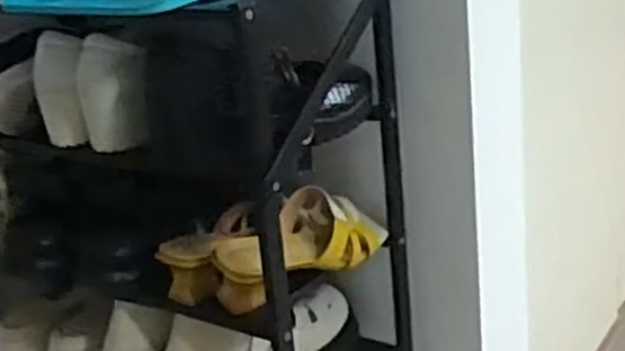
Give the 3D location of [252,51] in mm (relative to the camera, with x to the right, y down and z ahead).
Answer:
(-51, -106, 715)

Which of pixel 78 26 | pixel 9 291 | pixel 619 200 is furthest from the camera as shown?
pixel 619 200

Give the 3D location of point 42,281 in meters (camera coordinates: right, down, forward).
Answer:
(-0.312, 0.123, 0.997)

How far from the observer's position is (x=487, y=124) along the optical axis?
883mm

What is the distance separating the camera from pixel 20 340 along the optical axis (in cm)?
103.5

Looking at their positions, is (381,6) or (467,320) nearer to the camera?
(381,6)

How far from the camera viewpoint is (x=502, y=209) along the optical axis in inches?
37.07

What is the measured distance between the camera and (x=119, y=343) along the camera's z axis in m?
0.90

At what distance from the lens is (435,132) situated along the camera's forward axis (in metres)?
0.89

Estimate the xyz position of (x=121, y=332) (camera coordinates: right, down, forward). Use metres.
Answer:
(-0.201, 0.165, 0.904)

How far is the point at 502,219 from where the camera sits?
3.118ft

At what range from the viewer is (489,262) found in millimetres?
942

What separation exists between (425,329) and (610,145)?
65.2cm

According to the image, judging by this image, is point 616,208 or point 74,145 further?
point 616,208

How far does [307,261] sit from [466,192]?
191mm

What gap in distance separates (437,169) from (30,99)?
43.6 centimetres

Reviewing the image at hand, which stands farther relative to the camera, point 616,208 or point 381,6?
point 616,208

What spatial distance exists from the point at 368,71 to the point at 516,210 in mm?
259

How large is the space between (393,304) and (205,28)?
0.41m

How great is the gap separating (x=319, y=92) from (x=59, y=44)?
26.0cm

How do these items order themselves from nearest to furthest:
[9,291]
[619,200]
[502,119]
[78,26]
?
[78,26]
[502,119]
[9,291]
[619,200]

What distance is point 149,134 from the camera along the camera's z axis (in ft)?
2.71

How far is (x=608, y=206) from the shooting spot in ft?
4.80
